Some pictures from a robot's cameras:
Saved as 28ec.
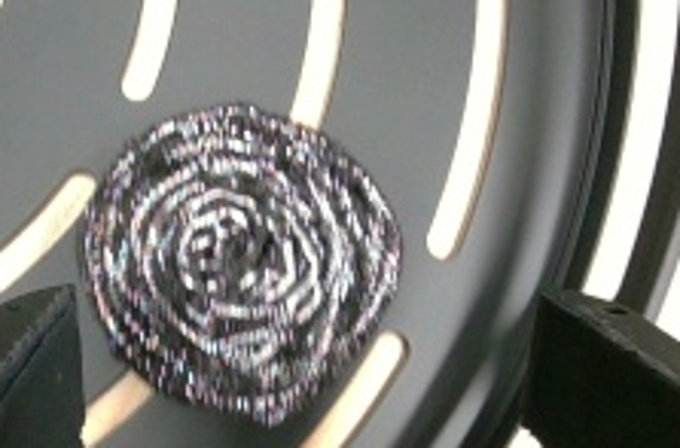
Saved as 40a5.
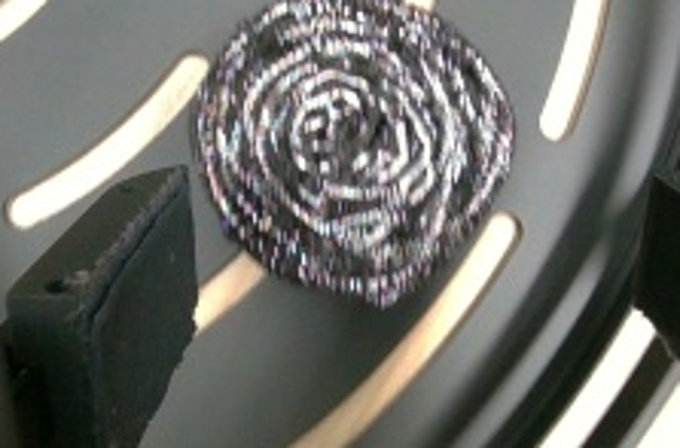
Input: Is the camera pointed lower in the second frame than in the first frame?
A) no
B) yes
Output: B
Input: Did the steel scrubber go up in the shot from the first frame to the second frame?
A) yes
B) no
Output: A
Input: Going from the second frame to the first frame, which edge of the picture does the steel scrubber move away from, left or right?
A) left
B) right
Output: B
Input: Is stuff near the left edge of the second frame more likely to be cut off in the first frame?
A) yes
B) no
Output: A
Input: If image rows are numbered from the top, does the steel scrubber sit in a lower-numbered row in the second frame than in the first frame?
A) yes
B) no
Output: A
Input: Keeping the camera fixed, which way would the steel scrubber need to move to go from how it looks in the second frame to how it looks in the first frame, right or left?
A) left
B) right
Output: A
